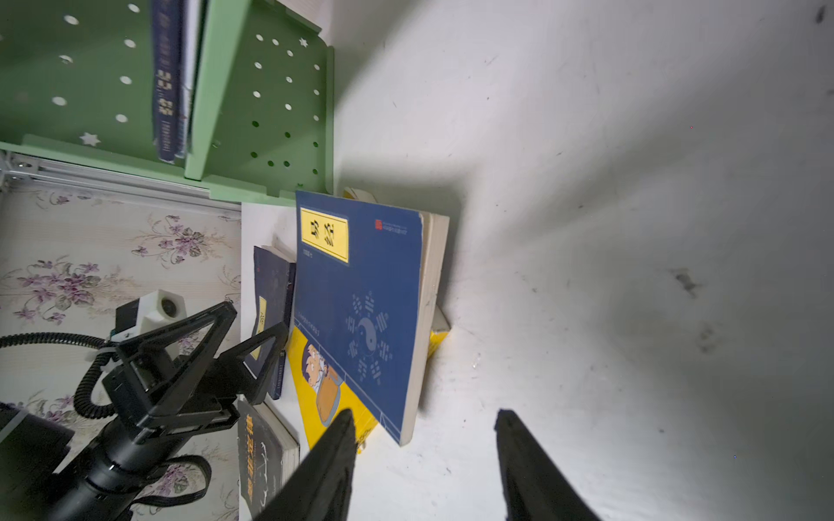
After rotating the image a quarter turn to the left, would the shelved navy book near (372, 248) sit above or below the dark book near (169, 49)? above
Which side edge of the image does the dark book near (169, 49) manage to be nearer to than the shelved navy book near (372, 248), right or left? left
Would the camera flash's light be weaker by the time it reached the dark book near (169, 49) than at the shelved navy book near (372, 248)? no
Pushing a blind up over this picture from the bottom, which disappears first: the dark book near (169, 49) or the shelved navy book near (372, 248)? the shelved navy book
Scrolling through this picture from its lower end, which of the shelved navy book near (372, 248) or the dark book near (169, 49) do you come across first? the shelved navy book
